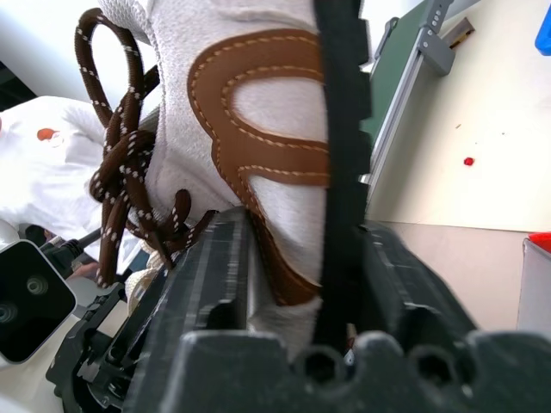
[request] Is the shoe seen at (x=258, y=129) more remote from the camera than the spot at (x=217, y=195)? Yes or no?
[reply] No.
[request] What's the camera depth reading for the spot at (x=159, y=15)? Reply in plain English.
[reply] About 7.5 cm.
[request] What depth does the camera see the spot at (x=114, y=395) at? Reply in plain English.
[reply] Roughly 12.2 cm from the viewpoint.
[request] Which one is farther, camera-wise: the spot at (x=299, y=15) or the spot at (x=20, y=280)? Reply in plain English.
[reply] My answer is the spot at (x=20, y=280).
[request] Please compute the straight-line distance between the spot at (x=159, y=15) and the shoe seen at (x=258, y=129). Reply in plain English.
[reply] They're about 3.3 cm apart.
